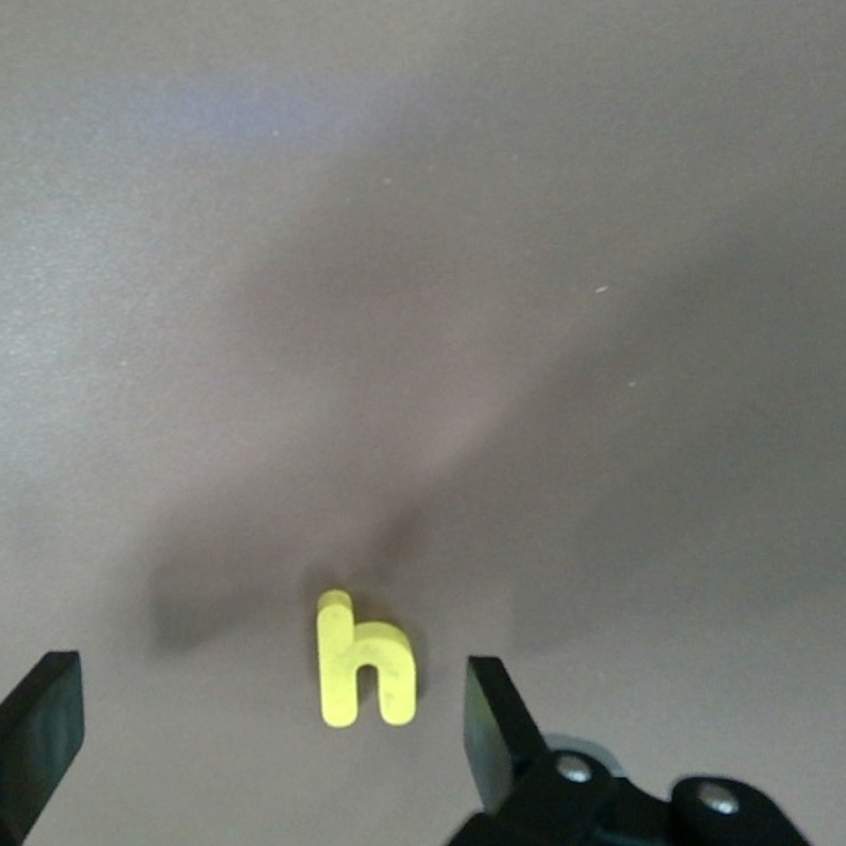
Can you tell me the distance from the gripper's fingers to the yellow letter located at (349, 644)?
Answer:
About 18 mm.
